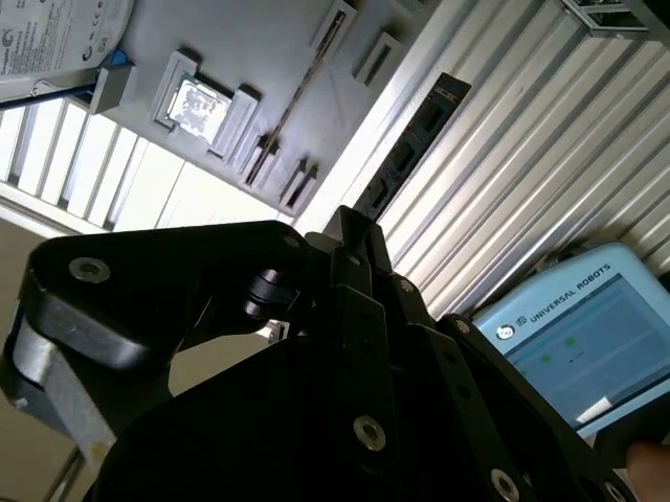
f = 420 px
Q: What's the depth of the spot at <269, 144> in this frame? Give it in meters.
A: 0.311 m, roughly.
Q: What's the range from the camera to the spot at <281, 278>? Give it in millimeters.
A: It's roughly 103 mm from the lens.
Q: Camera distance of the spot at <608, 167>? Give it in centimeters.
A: Looks like 34.3 cm.
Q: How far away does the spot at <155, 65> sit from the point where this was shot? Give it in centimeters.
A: Estimated at 29.2 cm.
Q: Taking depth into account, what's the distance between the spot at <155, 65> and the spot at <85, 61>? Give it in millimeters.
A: 52 mm or so.
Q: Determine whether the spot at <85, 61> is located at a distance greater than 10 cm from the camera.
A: yep
